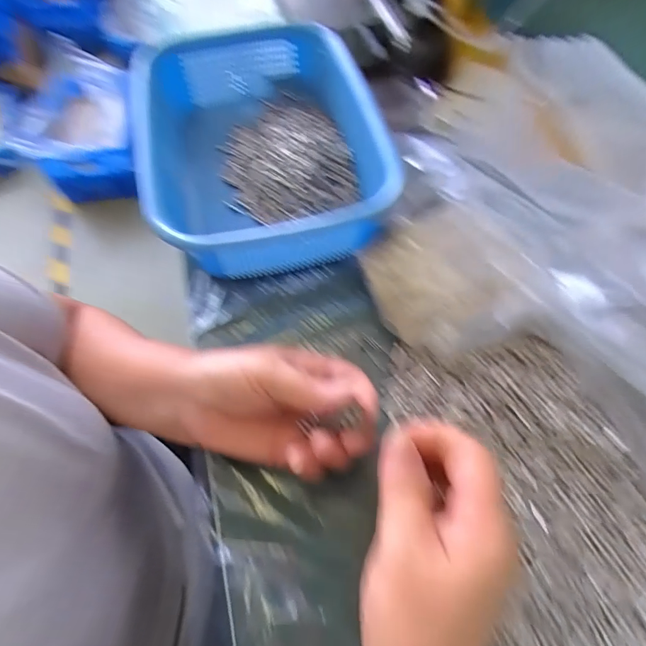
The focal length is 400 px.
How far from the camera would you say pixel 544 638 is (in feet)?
0.771

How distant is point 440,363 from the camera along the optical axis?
31.3 centimetres

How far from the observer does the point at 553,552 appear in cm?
25.7

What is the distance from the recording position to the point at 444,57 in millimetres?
455

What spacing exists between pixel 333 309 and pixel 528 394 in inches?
6.47

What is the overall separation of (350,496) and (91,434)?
180 millimetres

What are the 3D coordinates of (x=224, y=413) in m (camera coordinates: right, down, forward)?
(-0.063, 0.058, 0.255)

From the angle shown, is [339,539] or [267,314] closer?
[339,539]

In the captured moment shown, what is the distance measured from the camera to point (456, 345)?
0.308 metres

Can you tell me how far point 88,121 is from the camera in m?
1.328

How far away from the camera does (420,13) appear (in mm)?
470

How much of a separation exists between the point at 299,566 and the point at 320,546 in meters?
0.017

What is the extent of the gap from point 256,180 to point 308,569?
338mm

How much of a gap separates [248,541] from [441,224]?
28.2cm

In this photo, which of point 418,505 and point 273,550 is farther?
point 273,550

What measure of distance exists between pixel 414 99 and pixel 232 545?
48.6 centimetres

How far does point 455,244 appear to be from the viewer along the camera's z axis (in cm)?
32.5

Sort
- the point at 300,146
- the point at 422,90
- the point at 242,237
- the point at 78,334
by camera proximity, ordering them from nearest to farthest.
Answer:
the point at 242,237 → the point at 78,334 → the point at 300,146 → the point at 422,90

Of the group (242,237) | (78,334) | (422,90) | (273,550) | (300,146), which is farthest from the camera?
(422,90)

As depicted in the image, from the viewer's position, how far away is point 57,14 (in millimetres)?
1936

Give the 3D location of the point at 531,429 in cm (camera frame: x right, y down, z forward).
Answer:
(14.8, 7.6, 28.3)

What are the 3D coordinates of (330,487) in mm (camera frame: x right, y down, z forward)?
(5, 113, 272)

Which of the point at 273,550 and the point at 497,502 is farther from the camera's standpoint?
the point at 273,550
